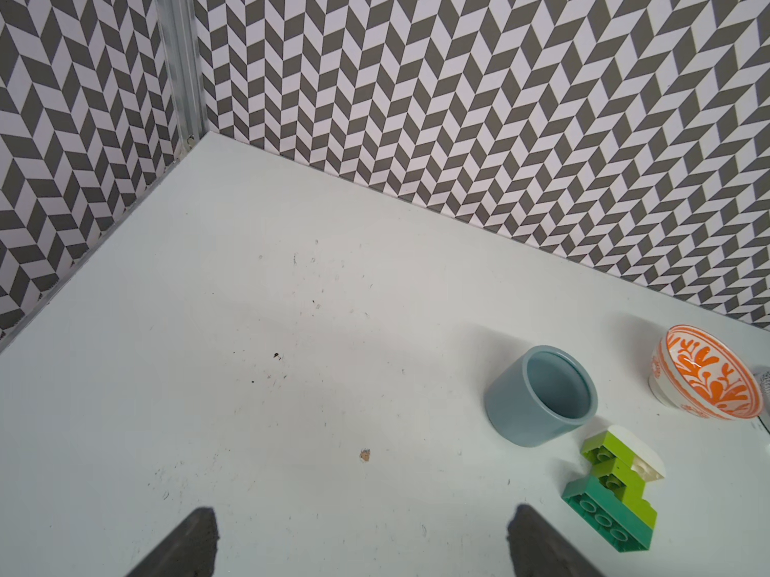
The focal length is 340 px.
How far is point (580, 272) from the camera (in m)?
0.544
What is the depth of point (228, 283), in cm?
39.4
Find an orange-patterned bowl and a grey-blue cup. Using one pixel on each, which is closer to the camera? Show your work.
Orange-patterned bowl: at (703, 367), depth ~ 43.7 cm
Grey-blue cup: at (542, 410), depth ~ 30.1 cm
Compare the depths: 30.1 < 43.7
Closer: grey-blue cup
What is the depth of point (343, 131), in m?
0.511
